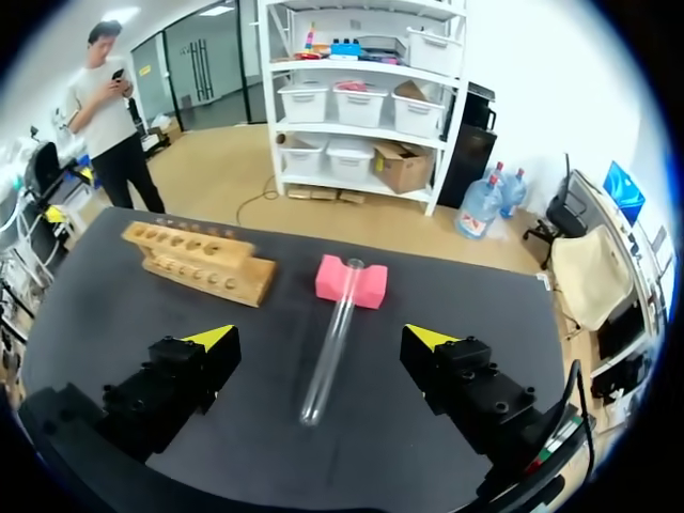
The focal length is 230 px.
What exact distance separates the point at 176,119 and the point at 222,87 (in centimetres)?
121.4

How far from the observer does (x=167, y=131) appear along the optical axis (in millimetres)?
2687

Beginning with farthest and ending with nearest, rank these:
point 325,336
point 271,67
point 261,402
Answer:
point 271,67 > point 325,336 > point 261,402

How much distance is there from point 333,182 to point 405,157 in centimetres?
52.2

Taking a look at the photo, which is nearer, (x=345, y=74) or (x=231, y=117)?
(x=345, y=74)

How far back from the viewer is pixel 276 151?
4.717 ft

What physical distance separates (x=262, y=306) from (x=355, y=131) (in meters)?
1.234

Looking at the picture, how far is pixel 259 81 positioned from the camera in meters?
2.503

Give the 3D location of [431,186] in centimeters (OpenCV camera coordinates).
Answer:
(78.6, -47.2, 153.6)

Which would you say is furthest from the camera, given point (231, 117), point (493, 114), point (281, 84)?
point (231, 117)

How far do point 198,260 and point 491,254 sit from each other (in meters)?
1.697

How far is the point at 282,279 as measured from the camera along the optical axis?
0.305 m

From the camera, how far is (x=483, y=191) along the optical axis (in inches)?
46.33

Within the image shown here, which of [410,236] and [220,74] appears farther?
[220,74]

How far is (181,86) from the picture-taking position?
2.509 meters

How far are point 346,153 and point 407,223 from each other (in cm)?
62.9

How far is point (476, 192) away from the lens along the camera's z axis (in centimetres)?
122.8

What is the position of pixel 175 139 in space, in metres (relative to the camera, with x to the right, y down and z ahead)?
(-2.646, -1.917, 2.955)

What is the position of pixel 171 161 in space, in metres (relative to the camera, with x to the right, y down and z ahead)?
(-2.123, -1.189, 2.381)

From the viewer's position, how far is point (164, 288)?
285 millimetres

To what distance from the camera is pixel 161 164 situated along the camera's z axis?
2380mm

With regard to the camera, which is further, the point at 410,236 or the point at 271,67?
the point at 410,236

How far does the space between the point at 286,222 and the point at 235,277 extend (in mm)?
1254
